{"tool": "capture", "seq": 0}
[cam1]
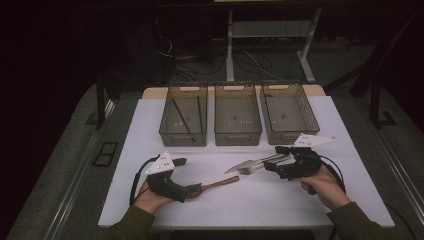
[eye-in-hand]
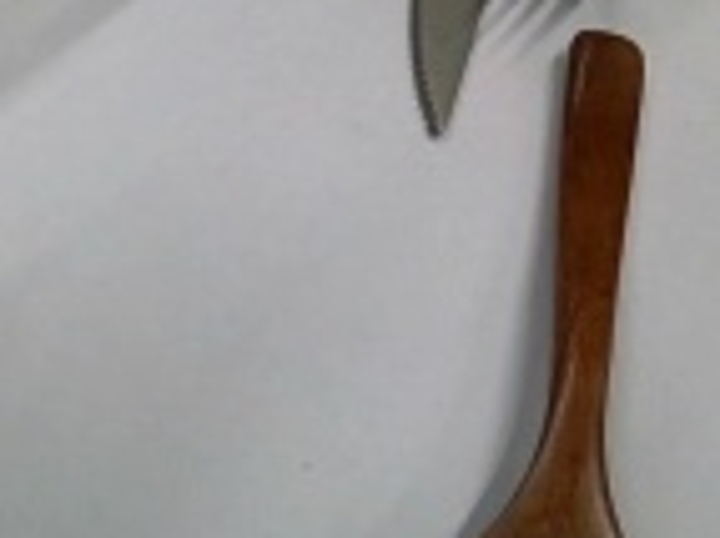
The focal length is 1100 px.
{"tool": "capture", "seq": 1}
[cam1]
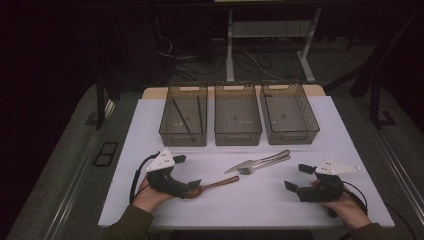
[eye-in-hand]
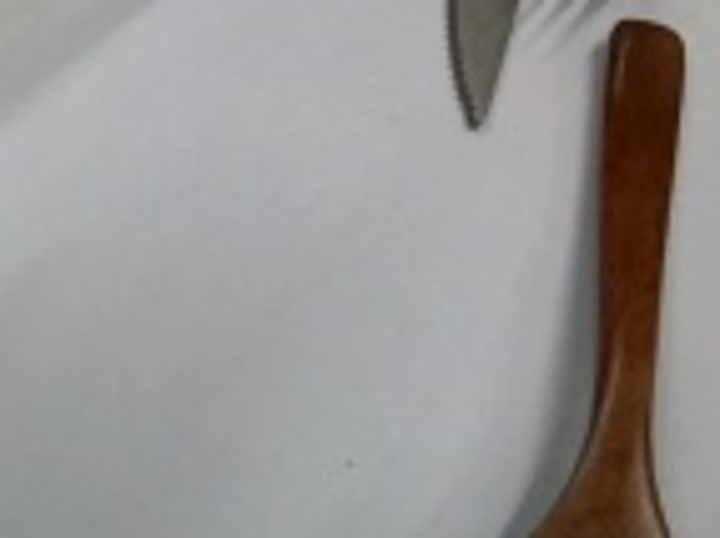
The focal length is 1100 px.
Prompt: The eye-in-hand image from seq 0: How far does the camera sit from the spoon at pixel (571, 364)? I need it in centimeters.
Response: About 17.2 cm

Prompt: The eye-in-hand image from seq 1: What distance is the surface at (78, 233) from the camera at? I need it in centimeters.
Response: About 18.6 cm

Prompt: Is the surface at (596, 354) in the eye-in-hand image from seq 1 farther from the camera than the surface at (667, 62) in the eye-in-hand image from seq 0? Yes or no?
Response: No

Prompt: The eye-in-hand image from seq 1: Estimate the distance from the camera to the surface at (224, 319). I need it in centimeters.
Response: About 17.9 cm

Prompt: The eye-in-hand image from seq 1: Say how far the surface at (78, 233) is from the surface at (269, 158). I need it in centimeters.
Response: About 3.8 cm

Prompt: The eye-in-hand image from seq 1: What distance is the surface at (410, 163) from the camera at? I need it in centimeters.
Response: About 20.5 cm

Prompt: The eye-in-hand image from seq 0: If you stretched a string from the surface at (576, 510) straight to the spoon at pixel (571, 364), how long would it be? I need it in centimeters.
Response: About 2.5 cm

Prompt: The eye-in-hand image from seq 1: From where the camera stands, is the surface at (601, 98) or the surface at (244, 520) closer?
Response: The surface at (244, 520)

